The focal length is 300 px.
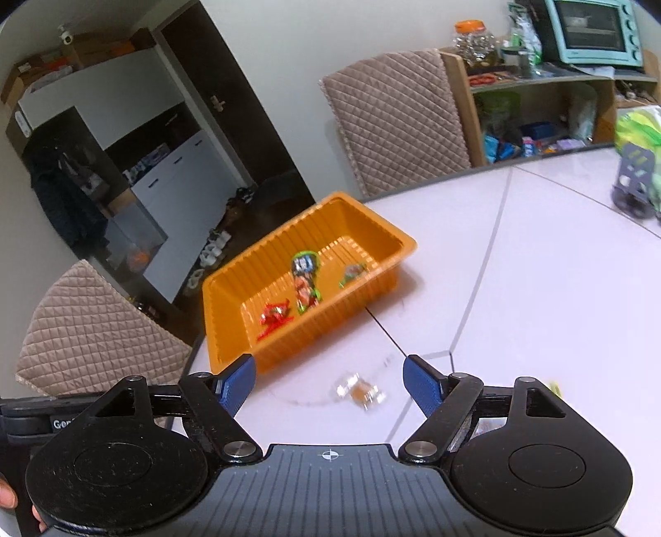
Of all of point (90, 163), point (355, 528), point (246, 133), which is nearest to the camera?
point (355, 528)

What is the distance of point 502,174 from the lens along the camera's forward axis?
46.0cm

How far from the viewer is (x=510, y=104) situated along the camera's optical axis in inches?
38.49

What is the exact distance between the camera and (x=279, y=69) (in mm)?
1043

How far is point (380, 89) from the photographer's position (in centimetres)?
88.9

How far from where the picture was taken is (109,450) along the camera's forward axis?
0.046 meters

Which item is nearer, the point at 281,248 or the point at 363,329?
the point at 363,329

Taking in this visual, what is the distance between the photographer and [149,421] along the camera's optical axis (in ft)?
0.198

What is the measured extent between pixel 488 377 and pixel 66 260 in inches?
92.10

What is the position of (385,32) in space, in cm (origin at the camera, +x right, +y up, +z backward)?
(21.4, 97.8, -88.2)

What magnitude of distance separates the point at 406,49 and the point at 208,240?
2128 mm

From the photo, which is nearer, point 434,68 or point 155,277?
point 434,68

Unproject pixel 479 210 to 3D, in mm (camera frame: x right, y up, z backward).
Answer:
(229, 114, -423)

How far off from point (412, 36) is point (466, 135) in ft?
1.556

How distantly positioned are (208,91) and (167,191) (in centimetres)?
123.3

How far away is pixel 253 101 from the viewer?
98.39 inches

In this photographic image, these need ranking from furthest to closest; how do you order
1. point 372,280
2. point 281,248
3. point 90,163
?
1. point 90,163
2. point 281,248
3. point 372,280

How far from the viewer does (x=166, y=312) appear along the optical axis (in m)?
2.064

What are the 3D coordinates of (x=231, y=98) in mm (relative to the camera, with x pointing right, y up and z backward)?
(-954, 1819, -2501)

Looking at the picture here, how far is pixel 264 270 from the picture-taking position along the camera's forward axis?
493mm

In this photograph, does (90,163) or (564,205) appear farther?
(90,163)

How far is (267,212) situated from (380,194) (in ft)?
7.195

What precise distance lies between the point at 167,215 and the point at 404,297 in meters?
2.265
